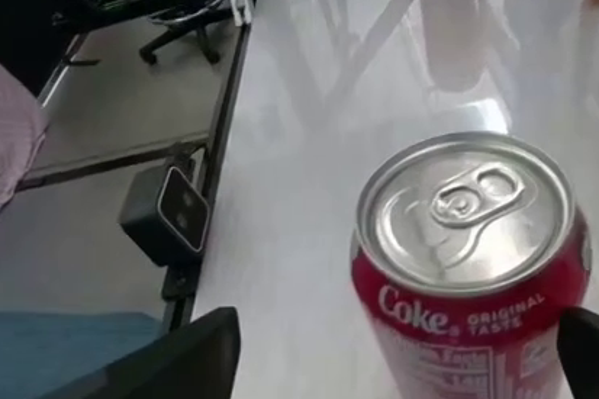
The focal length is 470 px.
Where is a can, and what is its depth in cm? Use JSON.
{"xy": [470, 311], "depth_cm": 10.8}
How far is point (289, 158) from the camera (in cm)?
35.4
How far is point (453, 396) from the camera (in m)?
0.137
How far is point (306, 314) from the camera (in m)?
0.266
